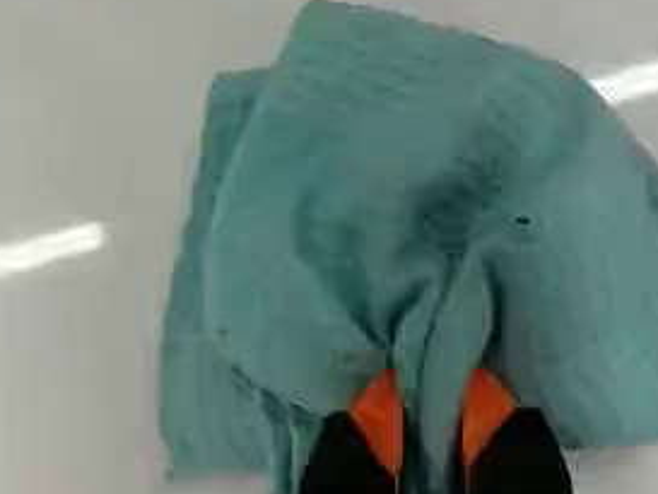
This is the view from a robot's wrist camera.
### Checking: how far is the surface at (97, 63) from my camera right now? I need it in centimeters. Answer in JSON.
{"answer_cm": 26.0}

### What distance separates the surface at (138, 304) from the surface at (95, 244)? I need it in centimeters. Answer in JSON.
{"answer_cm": 3.0}

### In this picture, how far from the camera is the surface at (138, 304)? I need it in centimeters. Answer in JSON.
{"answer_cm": 23.6}

